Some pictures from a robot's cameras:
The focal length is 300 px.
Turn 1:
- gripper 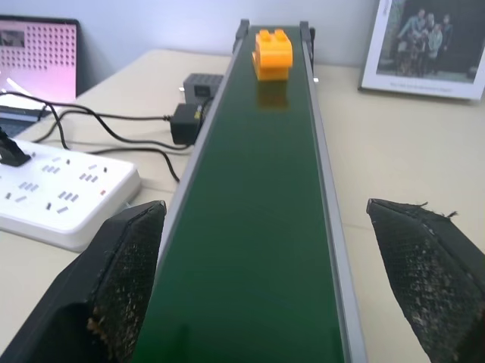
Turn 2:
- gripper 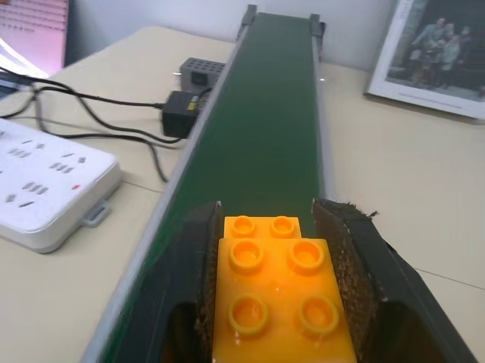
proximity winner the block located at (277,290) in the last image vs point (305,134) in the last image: the block located at (277,290) in the last image
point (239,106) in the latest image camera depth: 0.274 m
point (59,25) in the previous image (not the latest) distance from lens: 0.668 m
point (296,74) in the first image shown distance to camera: 0.351 m
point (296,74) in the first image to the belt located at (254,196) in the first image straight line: 0.218 m
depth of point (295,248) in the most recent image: 0.086 m
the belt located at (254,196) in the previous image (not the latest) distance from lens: 0.190 m
